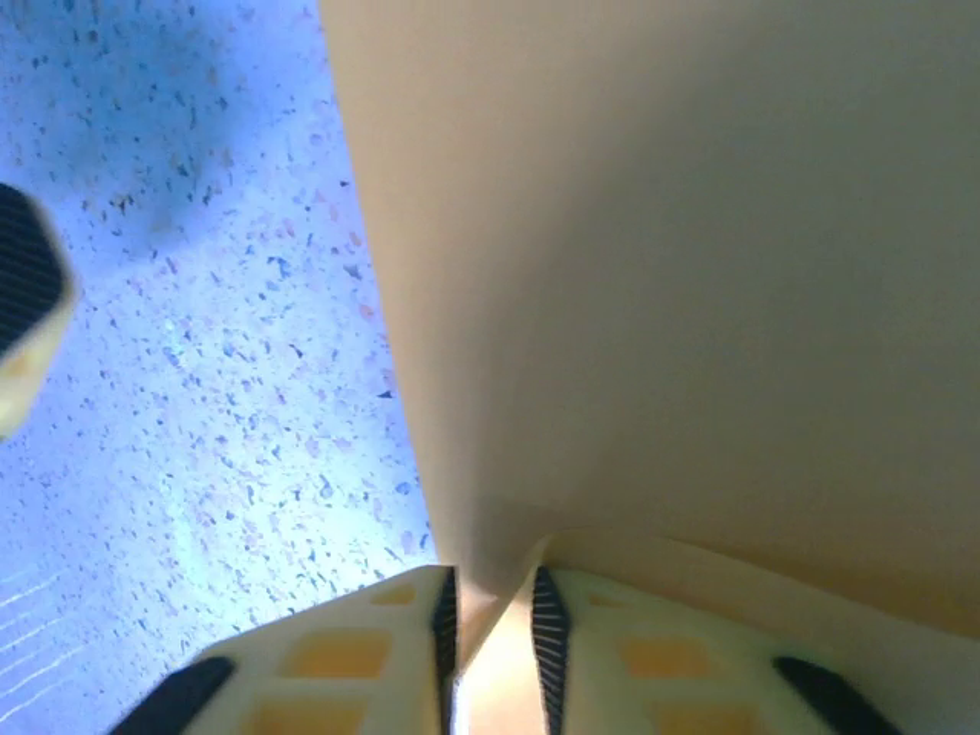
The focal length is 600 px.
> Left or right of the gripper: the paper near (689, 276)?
The paper near (689, 276)? right.
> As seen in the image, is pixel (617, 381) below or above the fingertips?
In the image, pixel (617, 381) is above the fingertips.
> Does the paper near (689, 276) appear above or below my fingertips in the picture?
The paper near (689, 276) appears above the fingertips in the picture.
